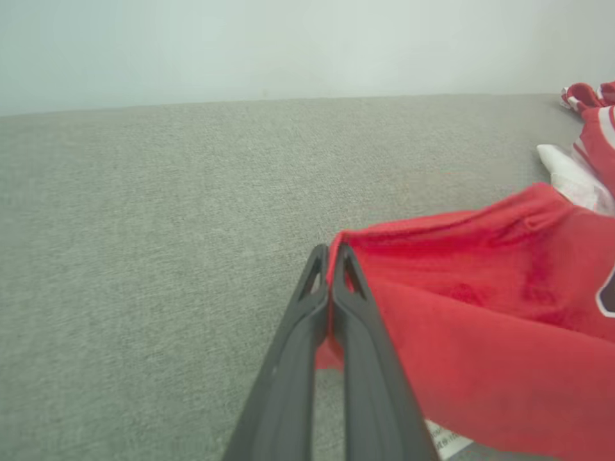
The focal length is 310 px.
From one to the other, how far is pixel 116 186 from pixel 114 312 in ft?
0.30

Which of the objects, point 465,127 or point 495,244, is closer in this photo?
point 495,244

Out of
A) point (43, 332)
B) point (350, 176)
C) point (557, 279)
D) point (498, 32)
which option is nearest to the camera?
point (43, 332)

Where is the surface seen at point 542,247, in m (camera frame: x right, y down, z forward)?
(0.151, 0.011, 0.187)

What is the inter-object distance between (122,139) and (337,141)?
0.17 meters

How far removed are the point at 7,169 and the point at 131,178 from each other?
84 millimetres

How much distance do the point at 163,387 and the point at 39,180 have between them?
0.17m

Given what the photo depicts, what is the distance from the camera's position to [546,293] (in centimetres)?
17.2

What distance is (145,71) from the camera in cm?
40.8

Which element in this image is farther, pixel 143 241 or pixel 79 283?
pixel 143 241

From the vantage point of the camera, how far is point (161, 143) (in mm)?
245

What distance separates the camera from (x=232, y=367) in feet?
0.46

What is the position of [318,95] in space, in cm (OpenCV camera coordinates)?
(1.8, -21.6, 50.2)

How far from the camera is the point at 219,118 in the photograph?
0.29m

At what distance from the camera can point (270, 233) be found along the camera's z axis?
0.19 m

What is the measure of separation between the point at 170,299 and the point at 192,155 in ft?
0.40

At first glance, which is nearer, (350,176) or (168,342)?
(168,342)

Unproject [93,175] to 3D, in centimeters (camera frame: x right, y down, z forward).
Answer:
(-14.1, -3.7, 21.3)

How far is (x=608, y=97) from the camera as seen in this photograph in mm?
373

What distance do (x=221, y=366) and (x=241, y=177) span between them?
0.13 metres

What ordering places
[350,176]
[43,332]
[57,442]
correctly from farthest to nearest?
1. [350,176]
2. [43,332]
3. [57,442]

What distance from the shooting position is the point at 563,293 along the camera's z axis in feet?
0.55

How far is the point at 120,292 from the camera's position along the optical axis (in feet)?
0.51
